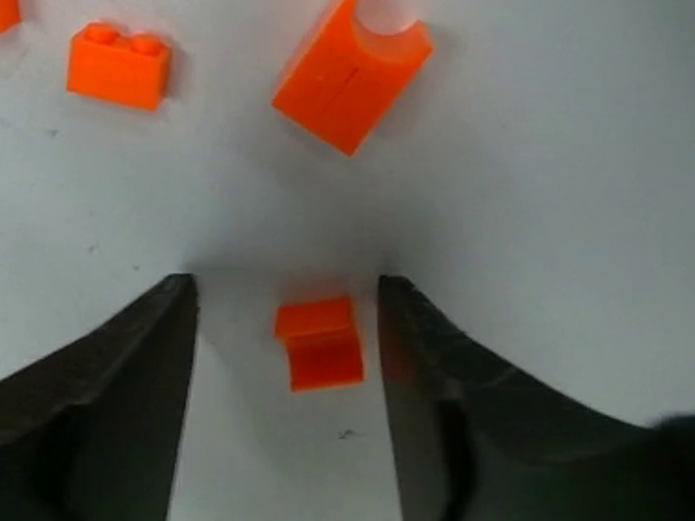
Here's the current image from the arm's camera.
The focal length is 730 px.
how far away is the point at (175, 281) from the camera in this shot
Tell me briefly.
Close to 141 mm.
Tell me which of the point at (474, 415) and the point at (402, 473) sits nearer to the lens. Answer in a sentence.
The point at (474, 415) is closer.
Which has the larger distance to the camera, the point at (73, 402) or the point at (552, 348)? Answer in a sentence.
The farther one is the point at (552, 348).
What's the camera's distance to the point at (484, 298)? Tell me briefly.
Around 152 mm.
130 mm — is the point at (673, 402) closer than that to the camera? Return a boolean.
False
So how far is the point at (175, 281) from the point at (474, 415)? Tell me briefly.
approx 79 mm
